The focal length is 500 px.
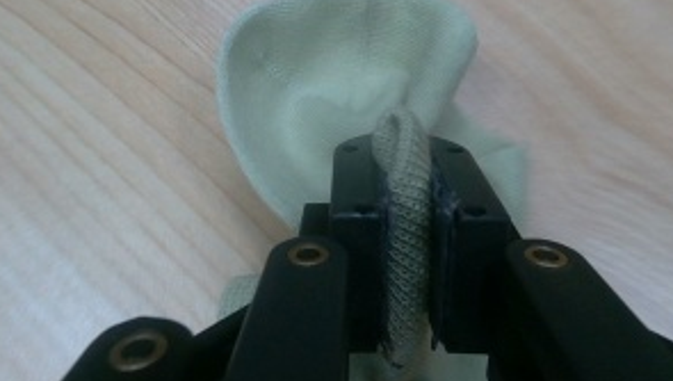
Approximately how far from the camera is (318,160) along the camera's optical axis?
10.6 cm

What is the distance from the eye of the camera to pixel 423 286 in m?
0.086

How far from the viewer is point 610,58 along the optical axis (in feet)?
0.456

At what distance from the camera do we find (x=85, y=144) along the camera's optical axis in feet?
0.434

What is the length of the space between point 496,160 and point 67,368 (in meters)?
0.113

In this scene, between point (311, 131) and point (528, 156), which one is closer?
point (311, 131)

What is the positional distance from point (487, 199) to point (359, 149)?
1.06 inches

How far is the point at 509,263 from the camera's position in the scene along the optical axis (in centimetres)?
7.0

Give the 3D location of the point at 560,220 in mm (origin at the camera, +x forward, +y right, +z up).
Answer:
(126, 57, -8)

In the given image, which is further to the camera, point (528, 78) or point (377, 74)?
point (528, 78)

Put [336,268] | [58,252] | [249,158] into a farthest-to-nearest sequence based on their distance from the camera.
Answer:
1. [58,252]
2. [249,158]
3. [336,268]

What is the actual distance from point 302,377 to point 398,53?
0.237 ft

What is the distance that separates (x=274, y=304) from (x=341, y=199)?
23mm

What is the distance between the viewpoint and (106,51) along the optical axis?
0.140 meters

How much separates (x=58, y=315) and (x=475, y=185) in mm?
102

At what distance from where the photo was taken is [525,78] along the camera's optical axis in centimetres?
13.7

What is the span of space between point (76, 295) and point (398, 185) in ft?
0.279

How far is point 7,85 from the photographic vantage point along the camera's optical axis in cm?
13.7

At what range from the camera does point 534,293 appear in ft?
0.212

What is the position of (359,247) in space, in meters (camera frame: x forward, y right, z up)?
(0.077, 0.004, -0.009)

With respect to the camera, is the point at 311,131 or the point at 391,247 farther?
the point at 311,131

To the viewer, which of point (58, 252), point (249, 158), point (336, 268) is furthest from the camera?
point (58, 252)

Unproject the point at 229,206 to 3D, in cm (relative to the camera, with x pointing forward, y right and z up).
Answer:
(12.8, -2.7, -0.4)
